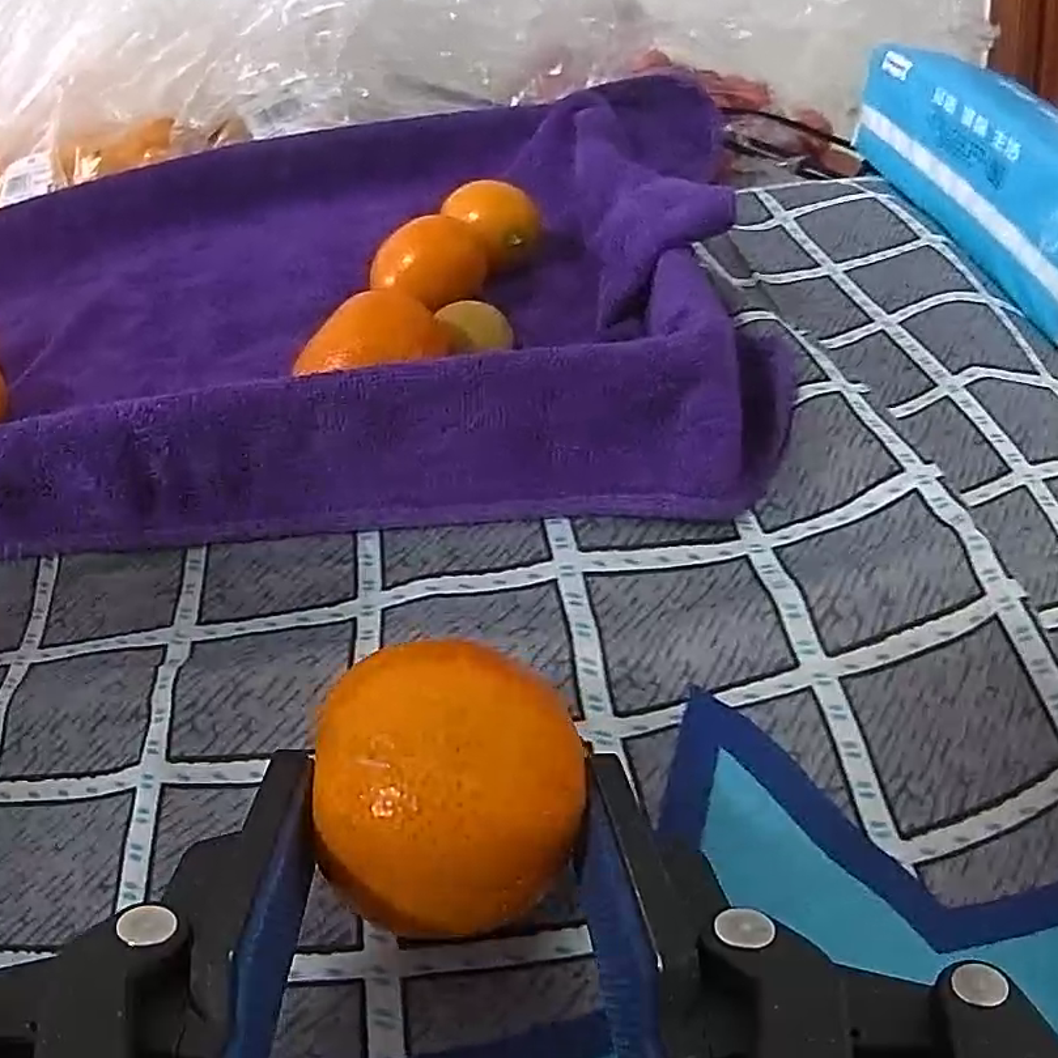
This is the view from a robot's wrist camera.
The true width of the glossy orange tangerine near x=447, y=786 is 0.04 m.
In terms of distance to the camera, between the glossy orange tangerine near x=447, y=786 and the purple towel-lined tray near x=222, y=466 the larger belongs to the purple towel-lined tray.
